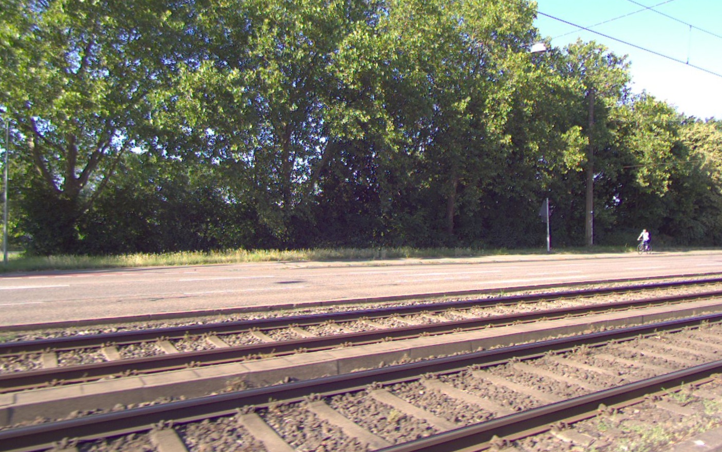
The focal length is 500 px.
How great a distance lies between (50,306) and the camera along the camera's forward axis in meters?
8.72

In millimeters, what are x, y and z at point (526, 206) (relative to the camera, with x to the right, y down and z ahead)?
(11854, -1330, 37467)

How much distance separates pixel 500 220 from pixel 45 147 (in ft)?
96.6

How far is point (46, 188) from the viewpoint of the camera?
23.8m

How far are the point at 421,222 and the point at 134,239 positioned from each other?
17455 mm

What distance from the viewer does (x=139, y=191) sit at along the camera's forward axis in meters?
27.7

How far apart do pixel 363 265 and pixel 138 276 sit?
861 cm

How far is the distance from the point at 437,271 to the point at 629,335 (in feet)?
31.9

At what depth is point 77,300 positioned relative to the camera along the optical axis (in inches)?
377

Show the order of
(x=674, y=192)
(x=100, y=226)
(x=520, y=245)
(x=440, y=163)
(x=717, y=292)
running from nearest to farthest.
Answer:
1. (x=717, y=292)
2. (x=100, y=226)
3. (x=520, y=245)
4. (x=440, y=163)
5. (x=674, y=192)

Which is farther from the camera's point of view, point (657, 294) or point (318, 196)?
point (318, 196)

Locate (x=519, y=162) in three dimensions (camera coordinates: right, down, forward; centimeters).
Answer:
(1012, -393, 3330)

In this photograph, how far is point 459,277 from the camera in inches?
581

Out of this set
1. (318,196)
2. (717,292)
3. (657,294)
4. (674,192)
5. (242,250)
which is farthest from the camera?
(674,192)

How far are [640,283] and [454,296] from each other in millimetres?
6043

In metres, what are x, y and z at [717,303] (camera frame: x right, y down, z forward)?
(6.99, 1.47, 10.52)

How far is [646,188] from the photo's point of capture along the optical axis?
141 feet

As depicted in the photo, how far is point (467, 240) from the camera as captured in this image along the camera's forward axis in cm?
3614

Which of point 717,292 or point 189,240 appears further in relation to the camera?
point 189,240

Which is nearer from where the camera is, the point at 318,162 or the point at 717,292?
the point at 717,292

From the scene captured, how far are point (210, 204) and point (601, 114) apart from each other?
29.9 meters

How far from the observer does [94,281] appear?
1301cm

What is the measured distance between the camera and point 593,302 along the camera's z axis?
983 cm
